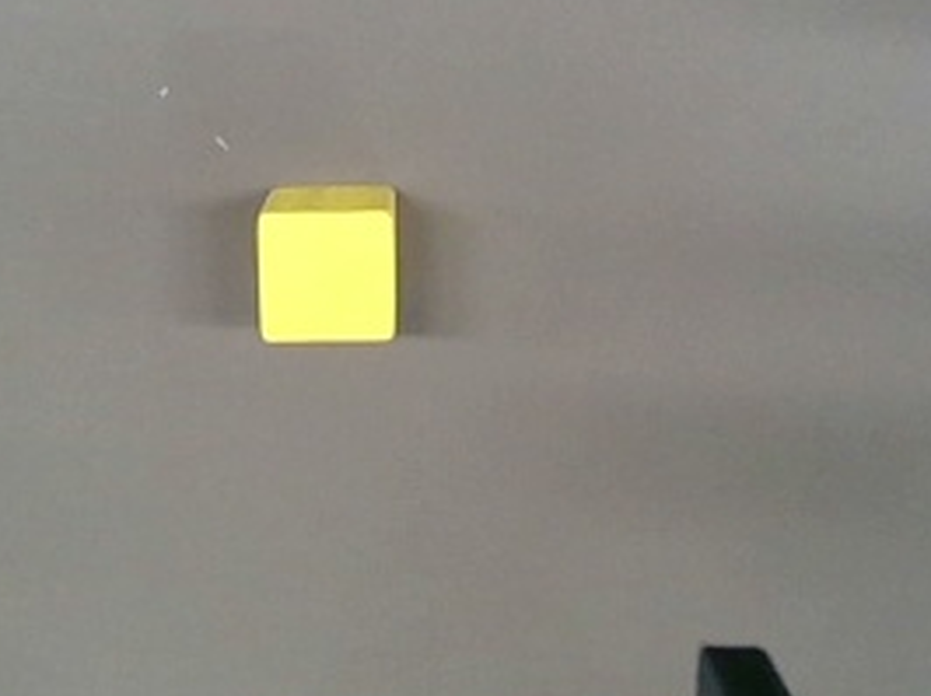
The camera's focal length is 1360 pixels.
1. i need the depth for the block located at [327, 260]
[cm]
49.6
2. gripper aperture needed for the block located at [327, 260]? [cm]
5.2
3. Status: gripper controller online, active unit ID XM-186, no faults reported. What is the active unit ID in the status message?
XM-186
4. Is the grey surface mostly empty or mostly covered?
Mostly empty
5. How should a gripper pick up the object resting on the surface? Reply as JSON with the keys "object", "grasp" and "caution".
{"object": "yellow cube", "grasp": "close the jaws on two opposite side faces", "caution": "line the jaws up with the faces so it does not twist"}
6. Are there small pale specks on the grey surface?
Yes, there are two small pale specks on the surface.
